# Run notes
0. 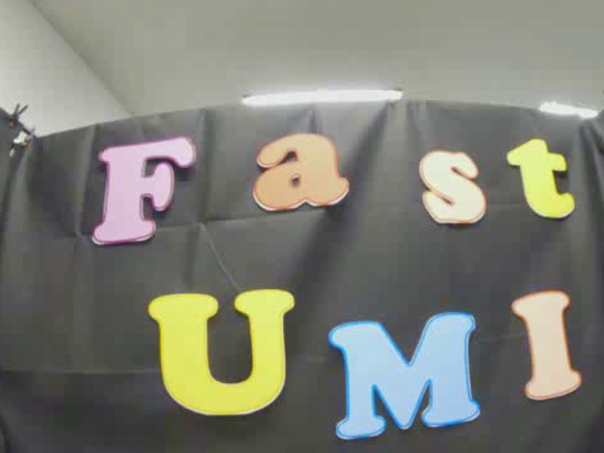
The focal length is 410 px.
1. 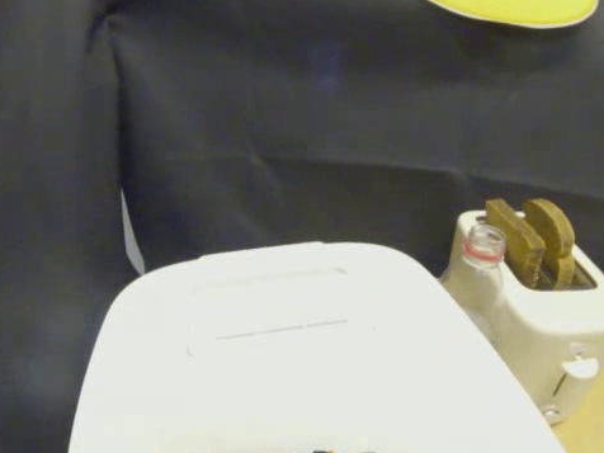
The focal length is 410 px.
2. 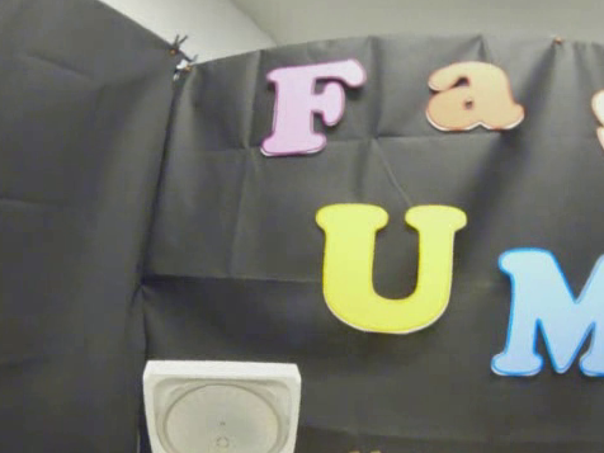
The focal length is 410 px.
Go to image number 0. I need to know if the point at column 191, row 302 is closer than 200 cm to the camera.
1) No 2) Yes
2
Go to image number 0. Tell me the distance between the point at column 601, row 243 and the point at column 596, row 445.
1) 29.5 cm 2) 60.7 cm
2
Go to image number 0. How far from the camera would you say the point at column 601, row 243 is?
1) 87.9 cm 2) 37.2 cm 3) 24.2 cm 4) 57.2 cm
1
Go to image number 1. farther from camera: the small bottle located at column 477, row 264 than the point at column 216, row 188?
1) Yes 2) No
2
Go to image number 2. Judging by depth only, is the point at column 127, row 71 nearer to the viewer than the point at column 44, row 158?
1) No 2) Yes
1
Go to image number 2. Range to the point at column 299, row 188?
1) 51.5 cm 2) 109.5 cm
2
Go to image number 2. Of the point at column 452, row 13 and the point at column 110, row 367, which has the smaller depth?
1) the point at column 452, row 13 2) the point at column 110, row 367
2
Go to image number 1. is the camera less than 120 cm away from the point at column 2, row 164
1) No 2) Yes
2
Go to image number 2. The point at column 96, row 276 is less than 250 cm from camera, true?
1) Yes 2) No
1
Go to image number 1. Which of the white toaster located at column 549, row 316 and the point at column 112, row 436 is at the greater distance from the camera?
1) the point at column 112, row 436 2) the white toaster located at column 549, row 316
2
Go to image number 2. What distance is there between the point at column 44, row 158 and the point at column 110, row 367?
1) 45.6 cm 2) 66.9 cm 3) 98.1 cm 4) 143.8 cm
2
